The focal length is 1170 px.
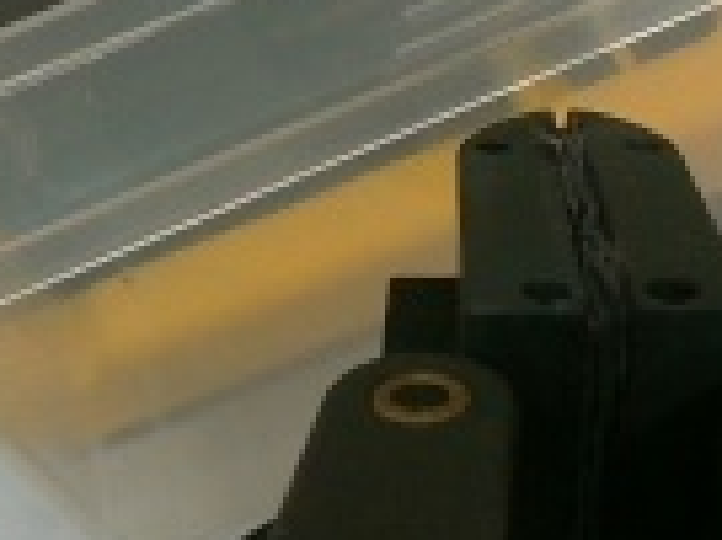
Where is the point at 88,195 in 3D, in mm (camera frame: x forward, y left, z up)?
(106, 24, 7)

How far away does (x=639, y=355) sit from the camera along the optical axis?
0.078m

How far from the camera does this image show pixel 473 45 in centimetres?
10.8

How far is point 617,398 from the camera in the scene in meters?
0.080

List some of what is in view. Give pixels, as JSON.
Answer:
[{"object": "clear plastic drawer", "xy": [387, 40]}]

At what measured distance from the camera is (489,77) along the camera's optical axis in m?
0.096

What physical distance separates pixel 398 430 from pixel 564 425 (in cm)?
1.5

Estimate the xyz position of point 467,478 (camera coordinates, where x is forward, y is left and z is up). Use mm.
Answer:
(67, -6, -12)

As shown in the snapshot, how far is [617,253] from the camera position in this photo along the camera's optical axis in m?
0.084

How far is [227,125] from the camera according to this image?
0.348 feet

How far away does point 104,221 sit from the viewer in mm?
108

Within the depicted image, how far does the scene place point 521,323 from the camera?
78 millimetres

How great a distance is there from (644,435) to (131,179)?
52mm
